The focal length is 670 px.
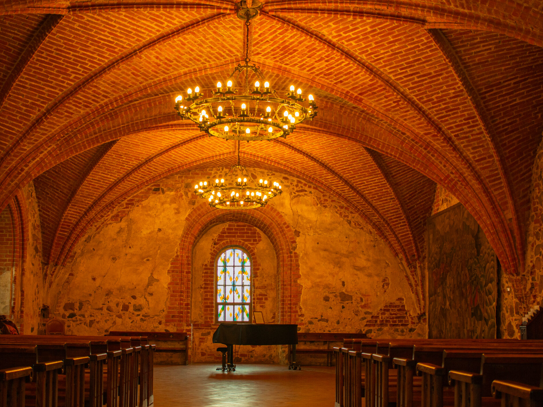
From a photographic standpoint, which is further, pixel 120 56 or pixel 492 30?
pixel 120 56

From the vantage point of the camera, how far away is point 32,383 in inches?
217

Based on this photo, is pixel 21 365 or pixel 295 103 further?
pixel 295 103

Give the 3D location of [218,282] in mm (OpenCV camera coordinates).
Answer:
(-1452, 2150, 18022)

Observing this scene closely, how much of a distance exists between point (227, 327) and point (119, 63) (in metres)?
5.67

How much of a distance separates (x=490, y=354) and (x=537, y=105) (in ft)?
26.0

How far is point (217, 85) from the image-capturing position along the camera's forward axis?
832cm

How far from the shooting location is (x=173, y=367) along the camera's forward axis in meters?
15.4

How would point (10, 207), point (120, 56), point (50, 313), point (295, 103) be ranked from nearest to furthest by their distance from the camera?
point (295, 103), point (120, 56), point (10, 207), point (50, 313)

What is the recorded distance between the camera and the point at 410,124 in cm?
1184

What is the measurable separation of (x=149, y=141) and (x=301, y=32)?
6.02 meters

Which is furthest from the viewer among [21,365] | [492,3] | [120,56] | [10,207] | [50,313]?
[50,313]

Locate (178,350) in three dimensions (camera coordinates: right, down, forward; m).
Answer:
(-2.32, 3.66, 16.50)

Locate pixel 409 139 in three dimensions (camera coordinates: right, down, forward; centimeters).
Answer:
(254, -119, 1234)

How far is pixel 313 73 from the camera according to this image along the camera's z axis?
37.0 feet

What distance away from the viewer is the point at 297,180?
17797 millimetres

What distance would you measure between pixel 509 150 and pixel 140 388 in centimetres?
737

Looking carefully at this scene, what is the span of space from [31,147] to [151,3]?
158 inches

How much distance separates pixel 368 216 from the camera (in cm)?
1735

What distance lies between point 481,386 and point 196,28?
7.86m

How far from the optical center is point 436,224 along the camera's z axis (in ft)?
51.3

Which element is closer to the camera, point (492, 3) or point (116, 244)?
point (492, 3)

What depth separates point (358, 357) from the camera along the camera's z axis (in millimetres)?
6317
